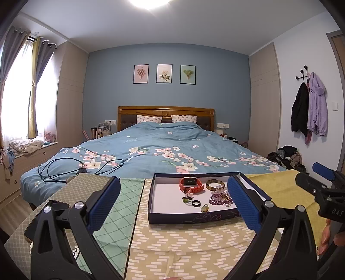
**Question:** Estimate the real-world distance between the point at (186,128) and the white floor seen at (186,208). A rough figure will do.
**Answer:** 1.8 meters

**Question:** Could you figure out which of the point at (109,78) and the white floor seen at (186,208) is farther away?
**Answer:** The point at (109,78)

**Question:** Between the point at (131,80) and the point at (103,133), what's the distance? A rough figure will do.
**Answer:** 1.2 meters

